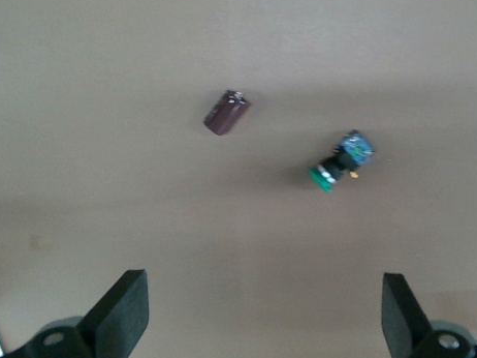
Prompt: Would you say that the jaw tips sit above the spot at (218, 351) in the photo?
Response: yes

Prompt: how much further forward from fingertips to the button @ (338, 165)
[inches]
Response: ~12.6 in

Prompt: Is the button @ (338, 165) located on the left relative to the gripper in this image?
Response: no

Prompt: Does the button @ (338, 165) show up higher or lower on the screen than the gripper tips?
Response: higher

